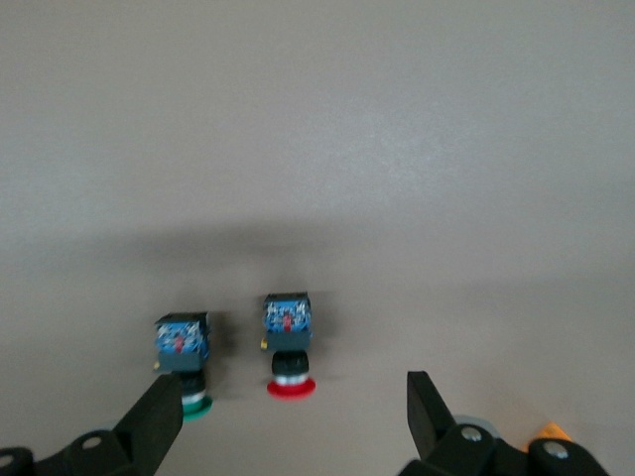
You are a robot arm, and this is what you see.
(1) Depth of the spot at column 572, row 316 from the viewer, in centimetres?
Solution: It's roughly 31.7 cm from the lens.
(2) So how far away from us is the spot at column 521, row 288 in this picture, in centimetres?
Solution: That's 31.3 cm.
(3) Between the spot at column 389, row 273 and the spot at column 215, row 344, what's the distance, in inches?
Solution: My estimate is 6.1 in.
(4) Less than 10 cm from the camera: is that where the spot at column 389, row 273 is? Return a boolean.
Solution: false
